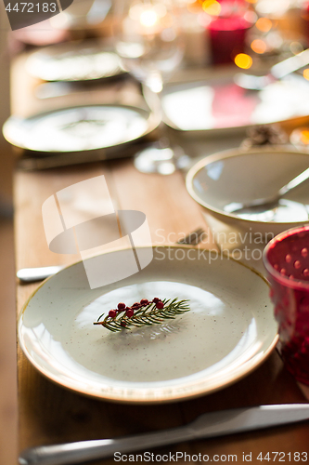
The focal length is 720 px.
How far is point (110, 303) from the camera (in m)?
0.74
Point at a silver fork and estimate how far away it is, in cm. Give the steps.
Location: (51, 271)
Edge pixels: (18, 276), (203, 233)
Size in pixels = √((203 − 18)² + (276 − 233)²) = 190 px
Actual size ≈ 22.0 cm
Depth = focal length × actual size ÷ size in pixels = 720 × 22.0 ÷ 190 = 83.4 cm
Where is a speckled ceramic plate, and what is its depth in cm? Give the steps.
Location: (153, 349)
Edge pixels: (19, 341), (272, 317)
Size in pixels = √((272 − 19)² + (341 − 317)²) = 254 px
Actual size ≈ 24.5 cm
Depth = focal length × actual size ÷ size in pixels = 720 × 24.5 ÷ 254 = 69.4 cm
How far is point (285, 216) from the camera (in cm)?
87.3
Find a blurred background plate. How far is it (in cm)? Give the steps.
Location: (81, 128)
Edge pixels: (5, 136), (159, 121)
Size in pixels = √((159 − 5)² + (136 − 121)²) = 155 px
Actual size ≈ 26.0 cm
Depth = focal length × actual size ÷ size in pixels = 720 × 26.0 ÷ 155 = 120.8 cm
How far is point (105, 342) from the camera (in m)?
0.69
